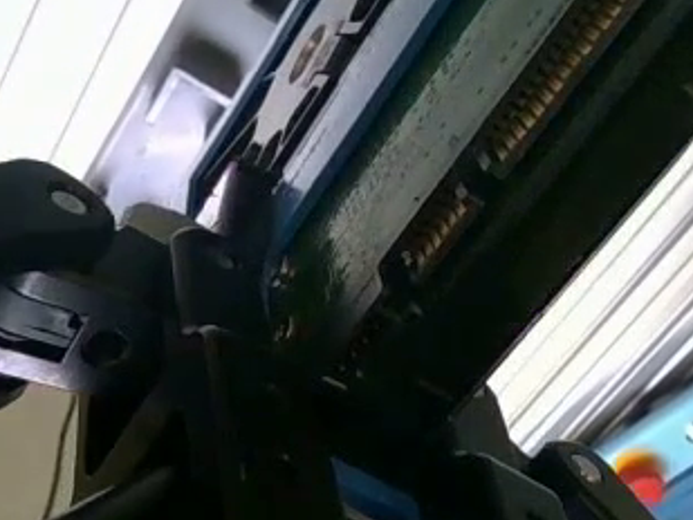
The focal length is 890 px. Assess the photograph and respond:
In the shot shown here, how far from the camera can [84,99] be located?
470mm

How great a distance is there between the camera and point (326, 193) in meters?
0.13

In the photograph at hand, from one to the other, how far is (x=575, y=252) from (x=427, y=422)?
0.092 ft

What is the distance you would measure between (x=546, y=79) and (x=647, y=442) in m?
0.51

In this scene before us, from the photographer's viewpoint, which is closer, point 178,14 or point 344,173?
point 344,173

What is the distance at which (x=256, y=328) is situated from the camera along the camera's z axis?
0.12 metres

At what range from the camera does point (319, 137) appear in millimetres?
139

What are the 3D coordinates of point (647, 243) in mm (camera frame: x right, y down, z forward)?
(174, -9, 534)

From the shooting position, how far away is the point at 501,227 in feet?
0.34

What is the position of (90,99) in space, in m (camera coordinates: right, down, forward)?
(-0.137, -0.086, 0.470)

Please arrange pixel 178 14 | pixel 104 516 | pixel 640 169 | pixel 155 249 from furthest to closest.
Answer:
pixel 178 14 > pixel 155 249 > pixel 640 169 > pixel 104 516

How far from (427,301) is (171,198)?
0.40 m

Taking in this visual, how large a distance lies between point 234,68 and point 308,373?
1.216 feet

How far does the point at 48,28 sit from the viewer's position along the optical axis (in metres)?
0.45

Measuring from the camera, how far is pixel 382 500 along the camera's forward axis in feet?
0.36

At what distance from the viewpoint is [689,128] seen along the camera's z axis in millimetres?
99

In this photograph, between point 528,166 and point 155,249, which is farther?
point 155,249

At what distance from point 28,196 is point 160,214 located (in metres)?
0.03

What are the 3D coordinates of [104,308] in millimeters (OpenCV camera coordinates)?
(-30, 6, 107)

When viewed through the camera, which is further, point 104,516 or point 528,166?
point 528,166

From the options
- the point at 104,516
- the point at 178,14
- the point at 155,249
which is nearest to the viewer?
the point at 104,516

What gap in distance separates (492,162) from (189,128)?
384 mm

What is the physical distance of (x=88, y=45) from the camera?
456 mm
